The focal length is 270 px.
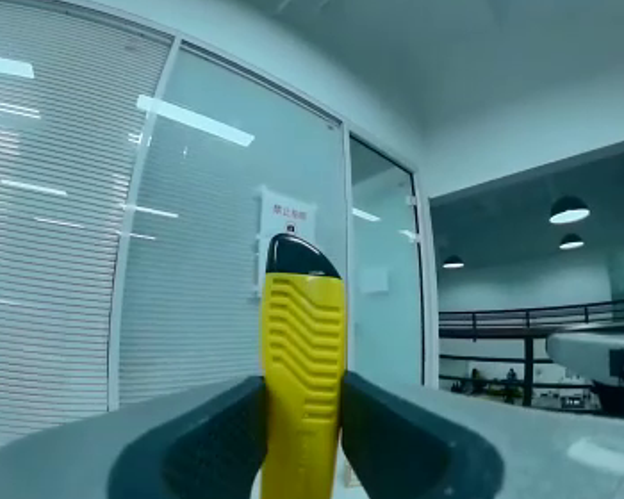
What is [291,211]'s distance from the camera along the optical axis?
1.243 metres

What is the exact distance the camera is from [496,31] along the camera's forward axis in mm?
1707

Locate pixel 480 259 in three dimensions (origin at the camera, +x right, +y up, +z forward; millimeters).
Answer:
(3327, -200, 4882)

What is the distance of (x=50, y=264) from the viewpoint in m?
0.618

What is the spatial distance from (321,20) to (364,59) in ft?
1.628

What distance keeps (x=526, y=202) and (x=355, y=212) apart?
4478 millimetres

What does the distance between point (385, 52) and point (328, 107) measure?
1.143 m

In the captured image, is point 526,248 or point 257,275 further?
point 526,248

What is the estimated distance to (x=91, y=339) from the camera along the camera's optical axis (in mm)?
669

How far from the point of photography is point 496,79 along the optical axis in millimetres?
1784

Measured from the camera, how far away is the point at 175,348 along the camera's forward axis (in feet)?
2.752

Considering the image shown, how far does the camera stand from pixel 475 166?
193.6 centimetres

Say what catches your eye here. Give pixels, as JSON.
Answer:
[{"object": "knife", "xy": [300, 435]}]

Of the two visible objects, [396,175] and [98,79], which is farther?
[396,175]

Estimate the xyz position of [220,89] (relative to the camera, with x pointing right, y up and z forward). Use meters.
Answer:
(-0.417, 0.738, 1.090)

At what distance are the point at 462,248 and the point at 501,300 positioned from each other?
50.87 inches

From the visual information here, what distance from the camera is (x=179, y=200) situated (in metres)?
0.921

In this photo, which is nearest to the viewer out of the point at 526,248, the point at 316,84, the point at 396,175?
the point at 316,84
